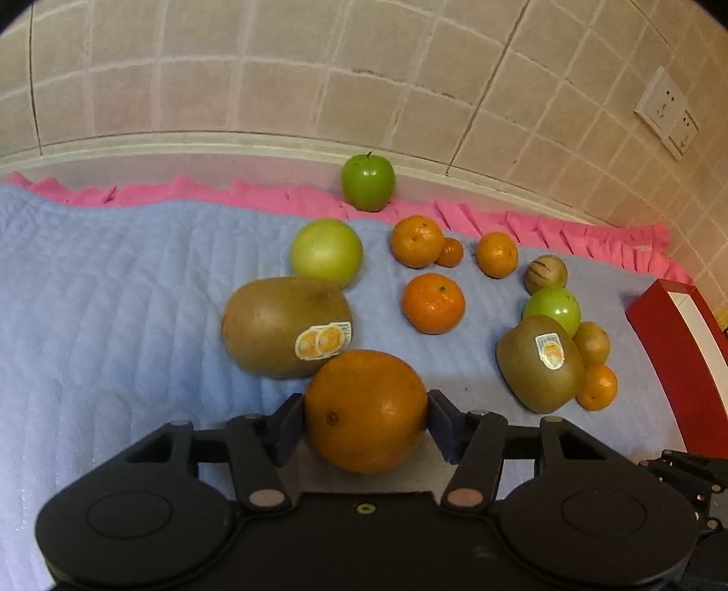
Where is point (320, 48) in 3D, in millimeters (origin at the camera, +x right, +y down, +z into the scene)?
(-36, -218, 210)

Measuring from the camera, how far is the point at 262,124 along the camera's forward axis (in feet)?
0.851

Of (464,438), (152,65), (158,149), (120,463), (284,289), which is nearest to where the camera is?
(120,463)

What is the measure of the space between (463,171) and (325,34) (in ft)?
0.677

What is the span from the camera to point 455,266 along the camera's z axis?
0.273 m

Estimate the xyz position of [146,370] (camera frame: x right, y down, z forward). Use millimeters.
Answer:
(-96, 24, 126)

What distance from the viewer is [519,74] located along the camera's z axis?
0.788 ft

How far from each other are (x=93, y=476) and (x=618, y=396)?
1.178ft

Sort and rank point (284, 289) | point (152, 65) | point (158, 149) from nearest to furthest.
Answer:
point (284, 289)
point (152, 65)
point (158, 149)

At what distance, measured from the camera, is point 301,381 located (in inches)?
6.63

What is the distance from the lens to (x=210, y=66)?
200 millimetres

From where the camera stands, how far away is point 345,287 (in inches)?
8.87

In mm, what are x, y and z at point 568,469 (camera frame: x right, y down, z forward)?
(46, 34, 60)

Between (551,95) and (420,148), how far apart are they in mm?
160

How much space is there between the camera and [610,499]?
47 mm

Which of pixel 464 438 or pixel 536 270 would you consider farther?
pixel 536 270

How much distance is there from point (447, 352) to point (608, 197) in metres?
0.402

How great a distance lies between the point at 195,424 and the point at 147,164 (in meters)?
0.253

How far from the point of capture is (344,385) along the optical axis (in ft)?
0.409

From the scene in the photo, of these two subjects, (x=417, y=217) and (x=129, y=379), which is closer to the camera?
(x=129, y=379)

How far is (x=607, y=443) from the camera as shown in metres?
0.209

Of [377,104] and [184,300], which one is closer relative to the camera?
[184,300]

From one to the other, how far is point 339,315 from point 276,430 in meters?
0.072
